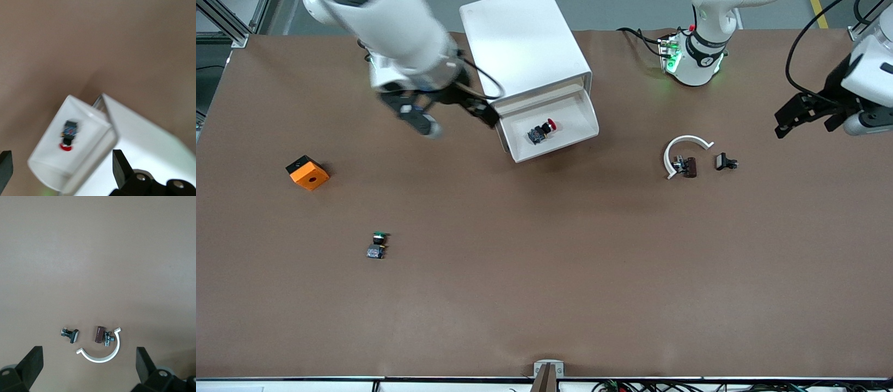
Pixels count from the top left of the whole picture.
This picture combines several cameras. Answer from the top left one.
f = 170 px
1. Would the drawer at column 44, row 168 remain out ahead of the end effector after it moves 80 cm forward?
No
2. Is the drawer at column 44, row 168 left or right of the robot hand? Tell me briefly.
Measured against the claw, the drawer at column 44, row 168 lies left.
